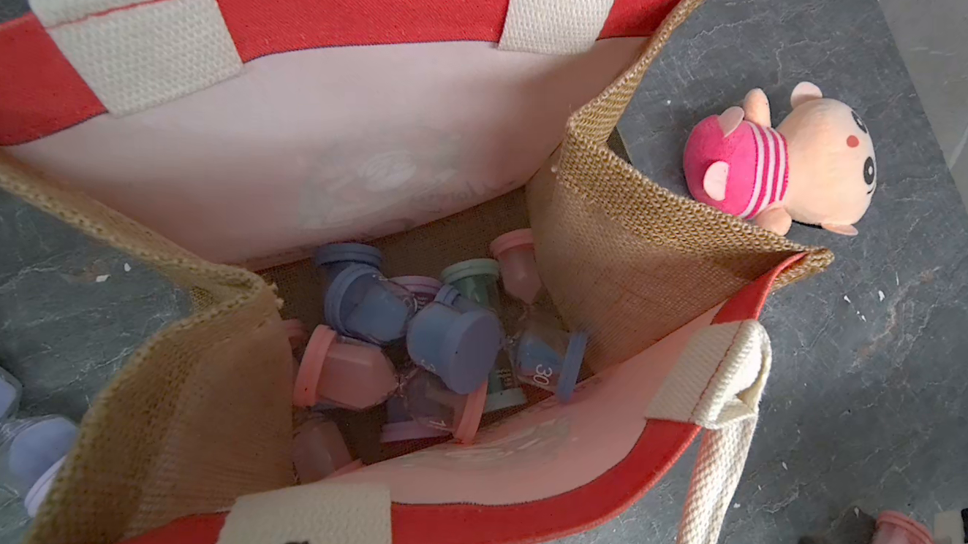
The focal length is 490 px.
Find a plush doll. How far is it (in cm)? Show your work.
Pixel: (791, 174)
Opposite edges: (702, 121), (874, 190)
Size in pixels = √((874 − 702)² + (190 − 121)²) = 185 px
True size ≈ 16.5 cm
Distance from the camera = focal length × true size ÷ size in pixels = 490 × 16.5 ÷ 185 = 43.7 cm
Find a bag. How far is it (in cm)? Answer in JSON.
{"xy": [235, 116], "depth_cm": 16.9}
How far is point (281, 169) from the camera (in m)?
0.21
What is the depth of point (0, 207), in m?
0.31
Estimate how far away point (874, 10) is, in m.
0.64
